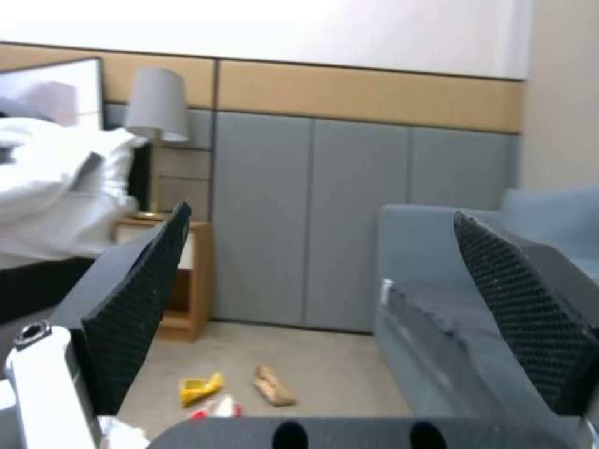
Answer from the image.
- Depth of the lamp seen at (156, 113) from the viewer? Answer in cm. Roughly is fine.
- 145 centimeters.
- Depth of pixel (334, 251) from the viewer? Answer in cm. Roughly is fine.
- 175 centimeters.
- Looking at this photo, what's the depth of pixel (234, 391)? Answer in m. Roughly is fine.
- 1.11 meters.
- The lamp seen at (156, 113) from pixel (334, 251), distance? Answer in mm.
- 1071 millimeters.
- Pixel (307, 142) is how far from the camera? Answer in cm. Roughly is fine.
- 174 centimeters.
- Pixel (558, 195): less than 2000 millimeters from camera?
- Yes.
